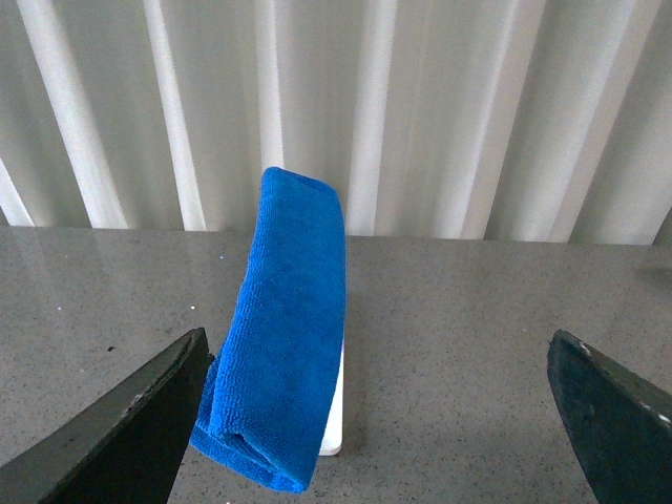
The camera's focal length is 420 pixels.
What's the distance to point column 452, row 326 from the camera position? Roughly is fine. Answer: ~54 centimetres
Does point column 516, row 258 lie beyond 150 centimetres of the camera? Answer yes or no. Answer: no
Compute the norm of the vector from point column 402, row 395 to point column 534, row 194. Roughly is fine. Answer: ~45 centimetres
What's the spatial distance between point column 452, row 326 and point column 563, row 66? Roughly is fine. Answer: ~41 centimetres
